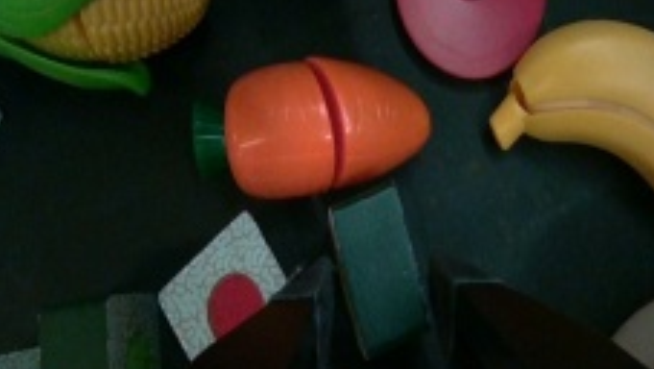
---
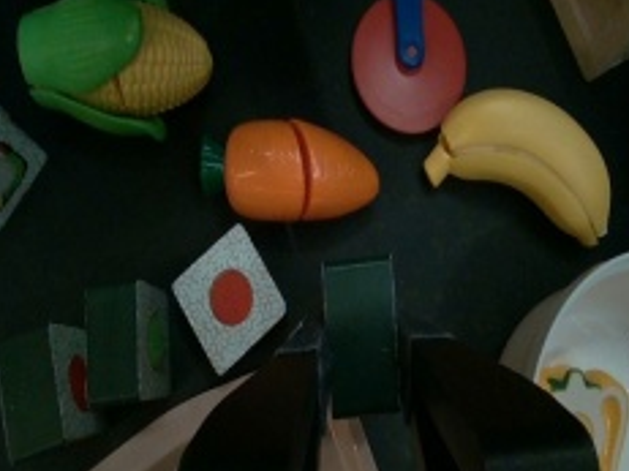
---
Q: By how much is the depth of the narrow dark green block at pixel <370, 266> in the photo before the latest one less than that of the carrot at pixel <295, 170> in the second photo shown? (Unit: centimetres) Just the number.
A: 4.2
